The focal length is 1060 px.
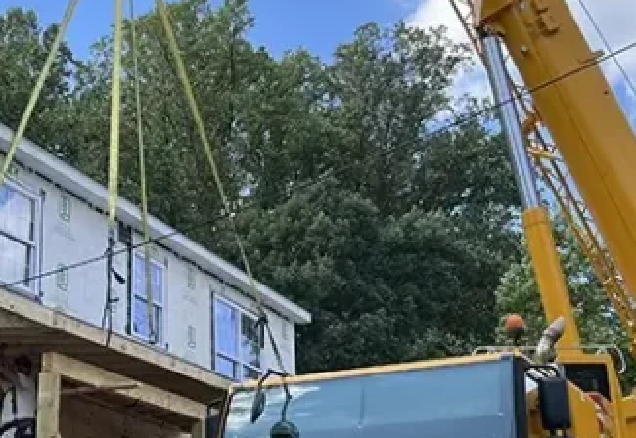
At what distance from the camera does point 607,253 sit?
11022 mm

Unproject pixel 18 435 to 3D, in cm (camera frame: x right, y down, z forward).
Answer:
(-282, 204, 967)

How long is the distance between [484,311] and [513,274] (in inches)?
135

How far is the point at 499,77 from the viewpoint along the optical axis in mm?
11124

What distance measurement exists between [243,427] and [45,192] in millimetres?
6529

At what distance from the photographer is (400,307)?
2902cm

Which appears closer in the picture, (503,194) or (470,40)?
(470,40)

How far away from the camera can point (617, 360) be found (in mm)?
10857

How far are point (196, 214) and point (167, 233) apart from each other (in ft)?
49.9

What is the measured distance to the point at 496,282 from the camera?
30.6m

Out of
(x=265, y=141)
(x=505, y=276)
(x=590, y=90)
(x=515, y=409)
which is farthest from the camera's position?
(x=265, y=141)

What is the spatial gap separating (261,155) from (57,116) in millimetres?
6338

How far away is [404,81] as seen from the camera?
3338 cm

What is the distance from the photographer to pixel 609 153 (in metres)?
10.6

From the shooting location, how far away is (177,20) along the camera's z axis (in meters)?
35.3

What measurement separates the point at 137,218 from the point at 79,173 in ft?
6.00

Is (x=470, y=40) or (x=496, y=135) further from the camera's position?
(x=496, y=135)

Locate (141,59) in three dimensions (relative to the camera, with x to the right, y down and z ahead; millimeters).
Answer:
(-5609, -5070, 33844)

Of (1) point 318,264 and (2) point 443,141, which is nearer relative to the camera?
(1) point 318,264

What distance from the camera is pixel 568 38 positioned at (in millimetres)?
11030

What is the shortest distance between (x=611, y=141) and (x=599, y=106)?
39 centimetres

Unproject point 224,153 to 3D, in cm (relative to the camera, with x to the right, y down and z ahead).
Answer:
(-292, -202, 3299)

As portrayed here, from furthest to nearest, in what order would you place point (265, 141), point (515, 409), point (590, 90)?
1. point (265, 141)
2. point (590, 90)
3. point (515, 409)
